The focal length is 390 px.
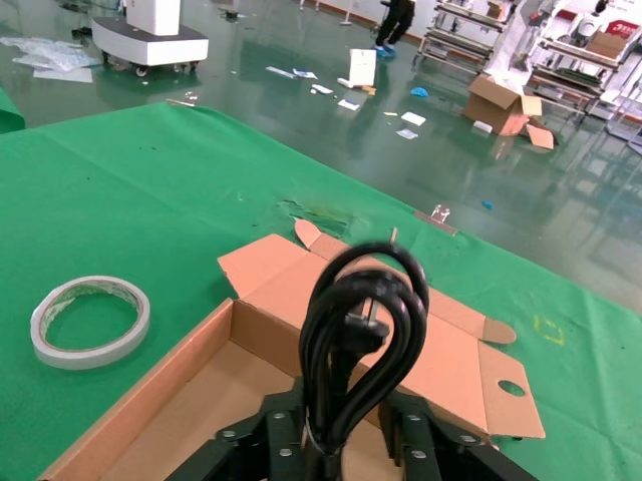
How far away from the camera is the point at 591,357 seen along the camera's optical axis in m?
0.489

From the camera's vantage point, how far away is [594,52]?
220.72 inches

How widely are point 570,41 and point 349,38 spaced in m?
3.297

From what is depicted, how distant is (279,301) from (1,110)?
1.095 metres

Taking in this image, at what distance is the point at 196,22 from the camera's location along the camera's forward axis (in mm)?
4428

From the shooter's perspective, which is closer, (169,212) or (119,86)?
(169,212)

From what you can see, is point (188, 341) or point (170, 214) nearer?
point (188, 341)

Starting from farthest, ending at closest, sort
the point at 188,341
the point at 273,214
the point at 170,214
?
the point at 273,214
the point at 170,214
the point at 188,341

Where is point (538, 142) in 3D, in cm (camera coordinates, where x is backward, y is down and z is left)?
(-405.4, -104.3, -223.5)

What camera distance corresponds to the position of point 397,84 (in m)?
4.566

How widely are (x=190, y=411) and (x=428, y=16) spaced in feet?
23.790

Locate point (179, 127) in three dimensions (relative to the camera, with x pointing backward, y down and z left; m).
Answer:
(-0.683, -0.201, 0.251)

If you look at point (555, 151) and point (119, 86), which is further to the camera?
point (555, 151)

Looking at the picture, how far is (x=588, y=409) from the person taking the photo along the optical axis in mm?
420

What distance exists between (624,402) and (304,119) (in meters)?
2.845

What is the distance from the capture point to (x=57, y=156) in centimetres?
52.5

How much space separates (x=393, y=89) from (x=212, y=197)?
429.4cm

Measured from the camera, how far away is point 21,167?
489 millimetres

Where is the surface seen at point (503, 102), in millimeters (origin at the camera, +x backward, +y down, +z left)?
(-3686, -1327, -1699)

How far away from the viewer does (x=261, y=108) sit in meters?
2.937

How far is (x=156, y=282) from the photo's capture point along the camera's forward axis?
404 mm

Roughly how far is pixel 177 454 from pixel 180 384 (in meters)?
0.051

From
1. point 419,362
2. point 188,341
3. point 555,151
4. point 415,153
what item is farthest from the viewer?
point 555,151
